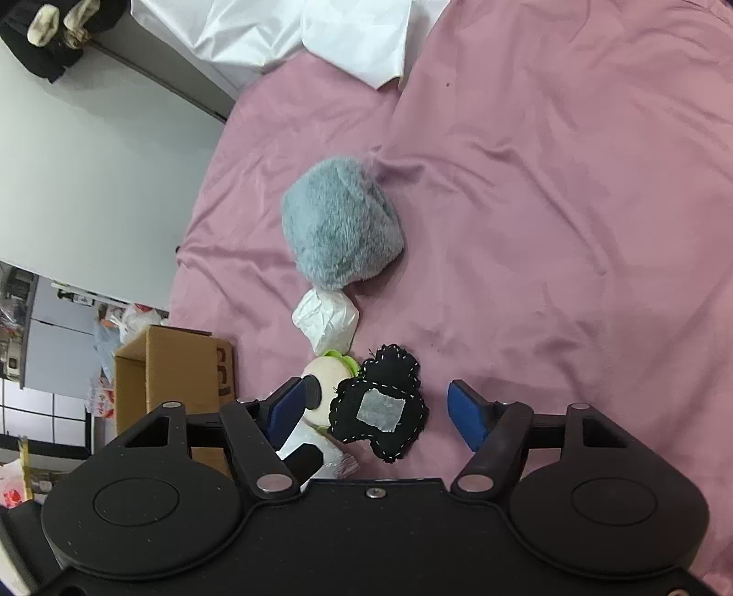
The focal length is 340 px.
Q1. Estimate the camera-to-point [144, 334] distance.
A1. 273 millimeters or so.

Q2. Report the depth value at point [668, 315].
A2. Looks like 125 millimeters.

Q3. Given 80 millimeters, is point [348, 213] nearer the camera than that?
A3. no

